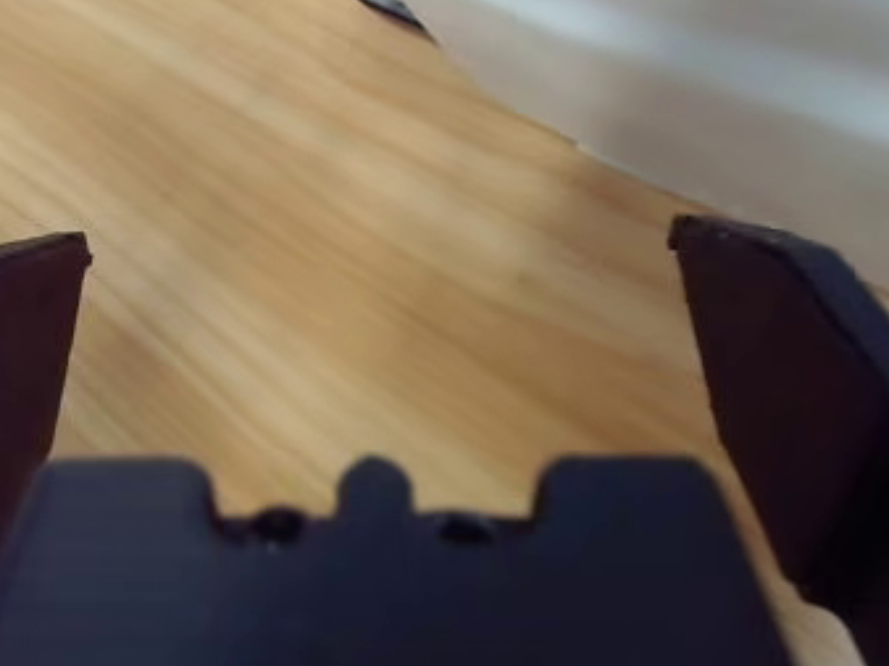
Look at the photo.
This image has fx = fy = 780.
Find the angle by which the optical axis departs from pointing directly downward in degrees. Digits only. 21
